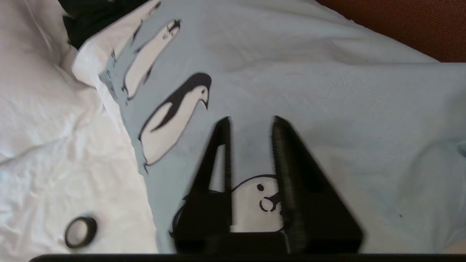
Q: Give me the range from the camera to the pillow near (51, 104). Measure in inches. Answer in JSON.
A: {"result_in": 22.8}
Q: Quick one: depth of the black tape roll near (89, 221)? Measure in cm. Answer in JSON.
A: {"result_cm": 43.9}
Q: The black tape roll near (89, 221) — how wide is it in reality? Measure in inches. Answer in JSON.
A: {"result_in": 2.3}
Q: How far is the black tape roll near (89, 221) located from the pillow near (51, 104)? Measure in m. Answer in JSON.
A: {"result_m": 0.330}
